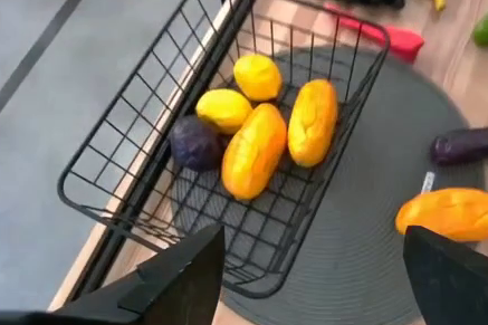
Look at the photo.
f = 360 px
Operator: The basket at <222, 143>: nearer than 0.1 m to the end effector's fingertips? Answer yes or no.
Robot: no
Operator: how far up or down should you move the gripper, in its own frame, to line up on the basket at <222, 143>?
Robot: 0.048 m down
